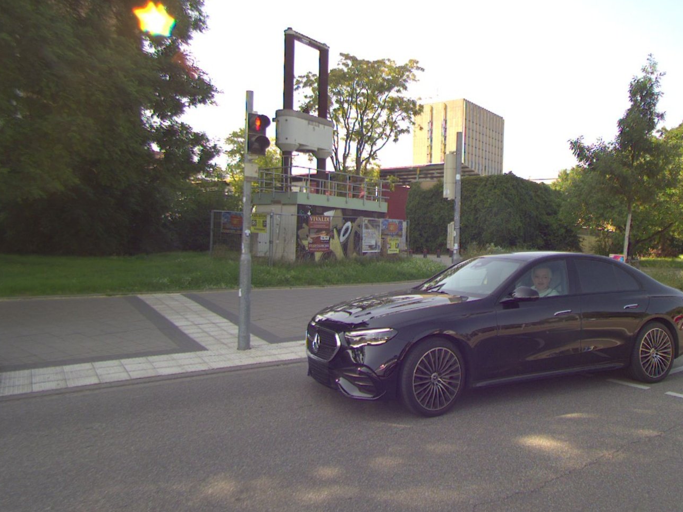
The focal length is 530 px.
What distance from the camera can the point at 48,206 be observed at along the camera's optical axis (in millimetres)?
20131

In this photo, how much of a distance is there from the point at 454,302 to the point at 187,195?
2395cm

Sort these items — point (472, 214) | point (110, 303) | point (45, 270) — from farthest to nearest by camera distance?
1. point (472, 214)
2. point (45, 270)
3. point (110, 303)

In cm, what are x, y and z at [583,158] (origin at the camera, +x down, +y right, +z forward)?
(-243, 624, 1298)

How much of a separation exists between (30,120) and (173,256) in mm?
9681

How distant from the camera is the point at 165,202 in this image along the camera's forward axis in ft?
73.4

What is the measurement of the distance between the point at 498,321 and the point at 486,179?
113ft

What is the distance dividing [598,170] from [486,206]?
25392 millimetres

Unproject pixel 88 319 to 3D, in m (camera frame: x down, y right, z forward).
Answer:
(1.01, -4.15, 9.27)

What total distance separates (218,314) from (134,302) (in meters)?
2.25

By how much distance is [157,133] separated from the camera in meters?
15.9

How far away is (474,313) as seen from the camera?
4867mm

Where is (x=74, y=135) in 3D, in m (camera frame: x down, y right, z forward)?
(-2.52, -5.73, 12.09)

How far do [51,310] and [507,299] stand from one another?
27.0 ft

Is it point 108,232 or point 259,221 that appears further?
point 108,232

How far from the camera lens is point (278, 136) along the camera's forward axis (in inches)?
1007

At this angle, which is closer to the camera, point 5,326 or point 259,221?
point 5,326

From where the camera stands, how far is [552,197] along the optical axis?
40824 millimetres

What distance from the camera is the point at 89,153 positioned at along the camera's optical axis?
12.8 metres

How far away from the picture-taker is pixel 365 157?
149 ft

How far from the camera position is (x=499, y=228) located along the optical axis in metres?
36.5

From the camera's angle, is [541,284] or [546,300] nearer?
[546,300]

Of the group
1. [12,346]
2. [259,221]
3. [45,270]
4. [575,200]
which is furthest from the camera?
[575,200]
